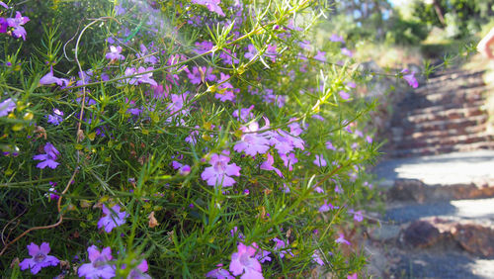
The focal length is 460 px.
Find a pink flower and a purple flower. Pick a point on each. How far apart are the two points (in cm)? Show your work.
Pink flower: pixel (220, 171), depth ≈ 29.1 cm
Purple flower: pixel (39, 258), depth ≈ 29.3 cm
Difference across the image ≈ 12.9 cm
Depth difference = 29.3 - 29.1 = 0.2 cm
Distance = sqrt(difference across the image^2 + depth difference^2) = sqrt(12.9^2 + 0.2^2) = 12.9 cm
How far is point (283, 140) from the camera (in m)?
0.316
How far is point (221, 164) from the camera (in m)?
0.291
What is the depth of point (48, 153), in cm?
30.0
